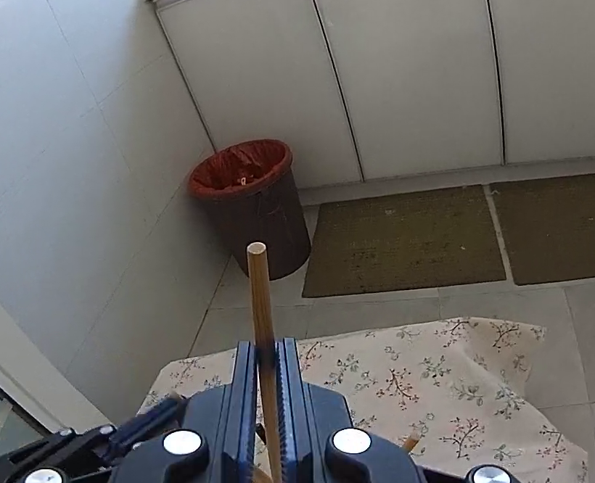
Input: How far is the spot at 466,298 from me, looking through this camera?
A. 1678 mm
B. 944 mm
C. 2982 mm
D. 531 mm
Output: B
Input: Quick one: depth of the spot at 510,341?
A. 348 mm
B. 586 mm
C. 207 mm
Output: B
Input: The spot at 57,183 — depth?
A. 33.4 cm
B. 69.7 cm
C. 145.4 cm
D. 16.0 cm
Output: B
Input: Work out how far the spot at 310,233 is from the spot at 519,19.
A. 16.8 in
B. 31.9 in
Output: B
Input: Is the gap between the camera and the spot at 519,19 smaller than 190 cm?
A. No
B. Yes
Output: B
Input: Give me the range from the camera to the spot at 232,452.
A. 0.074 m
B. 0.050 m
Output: A
